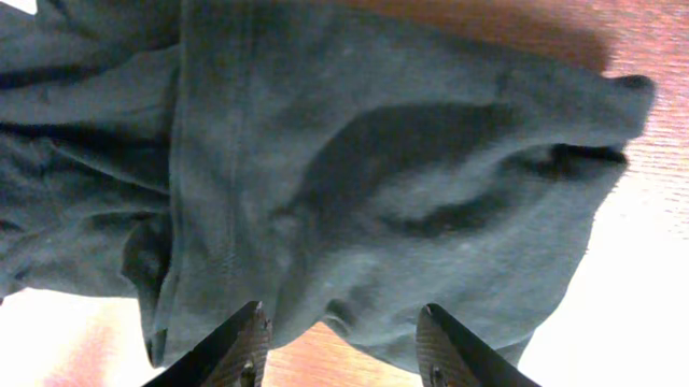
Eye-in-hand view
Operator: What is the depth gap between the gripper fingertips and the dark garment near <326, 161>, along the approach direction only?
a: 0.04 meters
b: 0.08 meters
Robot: b
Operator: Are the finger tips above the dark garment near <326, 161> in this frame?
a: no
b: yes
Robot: a
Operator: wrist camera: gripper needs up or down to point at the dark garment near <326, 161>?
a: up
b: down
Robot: a
